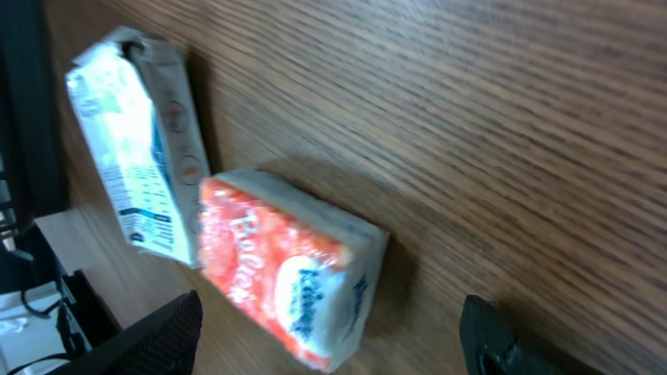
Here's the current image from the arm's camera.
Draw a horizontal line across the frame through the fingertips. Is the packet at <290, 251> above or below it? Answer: Above
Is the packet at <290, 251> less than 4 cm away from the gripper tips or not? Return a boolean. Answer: True
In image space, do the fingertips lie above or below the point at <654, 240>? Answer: Below
